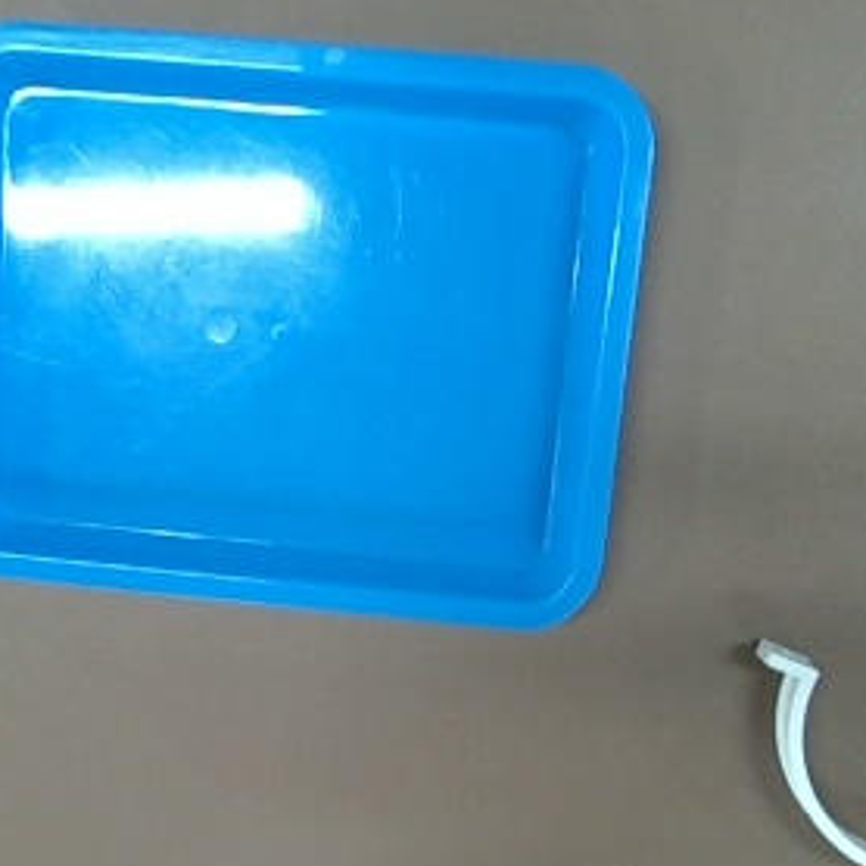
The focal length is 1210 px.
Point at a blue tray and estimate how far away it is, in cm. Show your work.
Position in the image: (285, 584)
Endpoints: (254, 603), (305, 44)
Span in the image = √((305 - 254)² + (603 - 44)²) = 561 px
Real span ≈ 26.2 cm
Distance from the camera = focal length × real span / span in the image = 1210 × 26.2 / 561 = 56.5 cm
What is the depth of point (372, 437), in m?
0.604
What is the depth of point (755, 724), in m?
0.615
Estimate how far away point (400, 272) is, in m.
0.589
